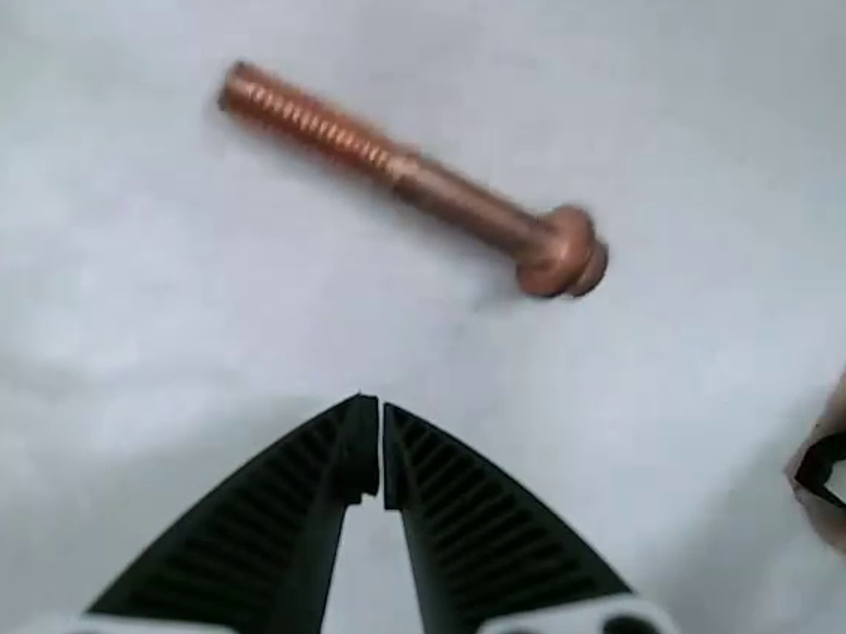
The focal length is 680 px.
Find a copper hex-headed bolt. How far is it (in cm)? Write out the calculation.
Position in the image: (558, 254)
Edges: (219, 104), (604, 272)
Apparent size = sqrt((604 - 219)**2 + (272 - 104)**2) = 420 px
Actual size ~ 9.3 cm
Depth = focal length * actual size / apparent size = 680 * 9.3 / 420 = 15.1 cm
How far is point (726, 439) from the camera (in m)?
0.214
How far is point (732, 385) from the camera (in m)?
0.203
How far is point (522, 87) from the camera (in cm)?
13.9
